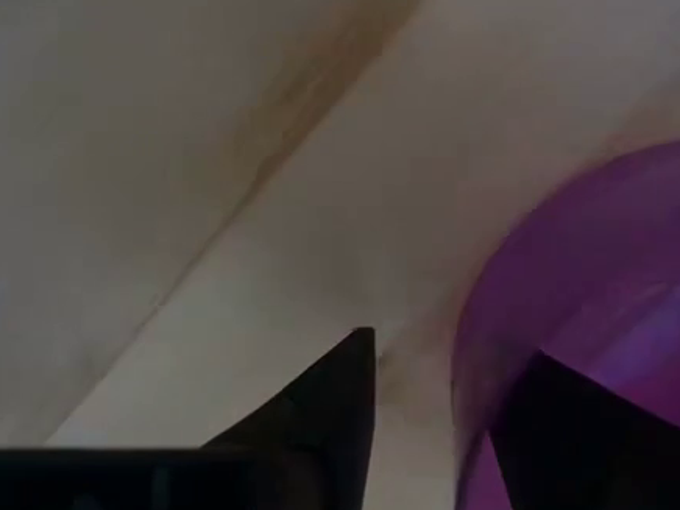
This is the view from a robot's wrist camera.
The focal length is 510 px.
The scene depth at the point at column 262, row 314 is one hundred seventeen millimetres.
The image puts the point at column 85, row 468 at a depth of thirty-six millimetres.
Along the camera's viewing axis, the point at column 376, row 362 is one hundred twenty-four millimetres out.
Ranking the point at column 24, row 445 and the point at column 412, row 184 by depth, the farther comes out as the point at column 24, row 445.
